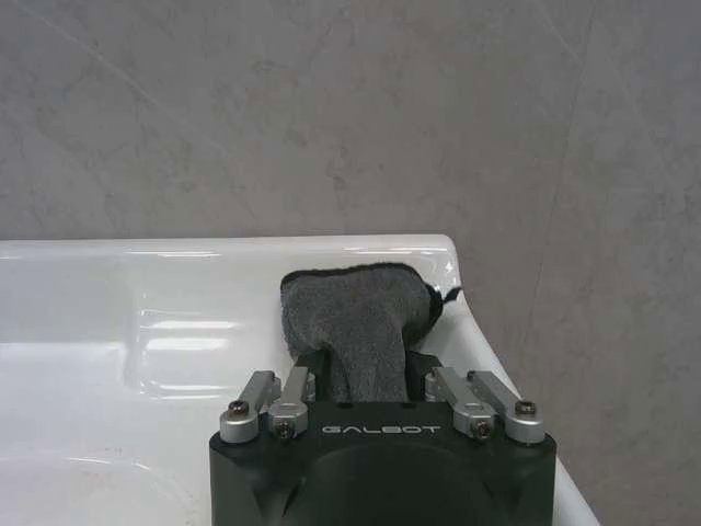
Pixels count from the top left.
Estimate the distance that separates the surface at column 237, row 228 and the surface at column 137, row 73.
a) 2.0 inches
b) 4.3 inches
b)
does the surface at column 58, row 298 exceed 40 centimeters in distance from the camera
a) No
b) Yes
a)
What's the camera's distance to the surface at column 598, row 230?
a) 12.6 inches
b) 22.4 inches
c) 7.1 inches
a)
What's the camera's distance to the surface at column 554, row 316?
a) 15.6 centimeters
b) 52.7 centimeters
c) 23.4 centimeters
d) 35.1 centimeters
d)
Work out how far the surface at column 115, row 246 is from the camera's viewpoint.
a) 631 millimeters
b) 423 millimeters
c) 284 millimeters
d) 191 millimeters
c)
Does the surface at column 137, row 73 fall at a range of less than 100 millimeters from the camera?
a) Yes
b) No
b)
